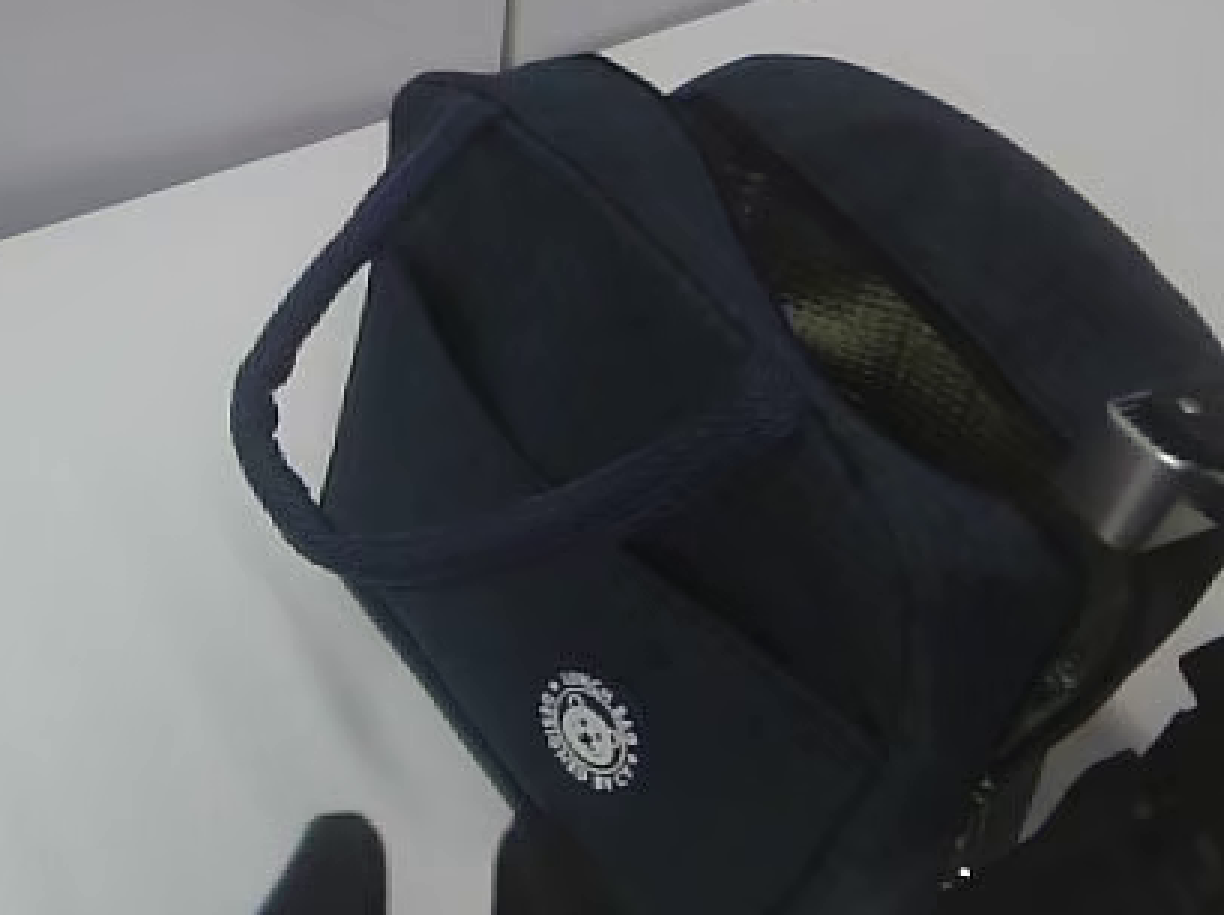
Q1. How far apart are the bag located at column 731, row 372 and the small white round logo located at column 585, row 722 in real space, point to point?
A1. about 10.8 centimeters

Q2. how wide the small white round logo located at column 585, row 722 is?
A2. about 3.1 centimeters

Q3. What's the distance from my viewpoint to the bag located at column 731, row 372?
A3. about 29.1 centimeters

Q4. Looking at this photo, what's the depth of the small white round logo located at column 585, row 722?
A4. about 36.3 centimeters

